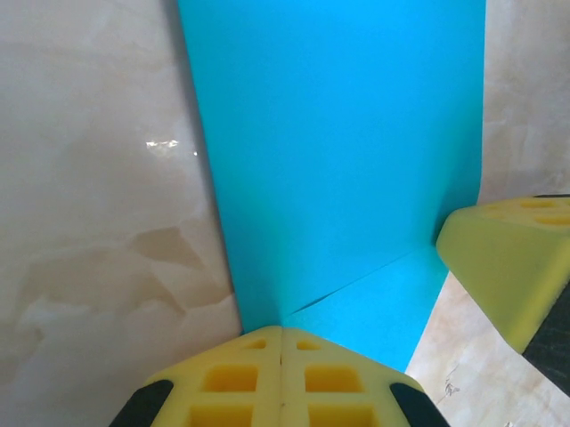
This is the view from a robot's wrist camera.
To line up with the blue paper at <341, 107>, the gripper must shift right.
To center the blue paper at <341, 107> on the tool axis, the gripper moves 0.6 in right and 2.3 in up.
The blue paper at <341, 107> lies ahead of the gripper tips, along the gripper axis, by 0.9 in.
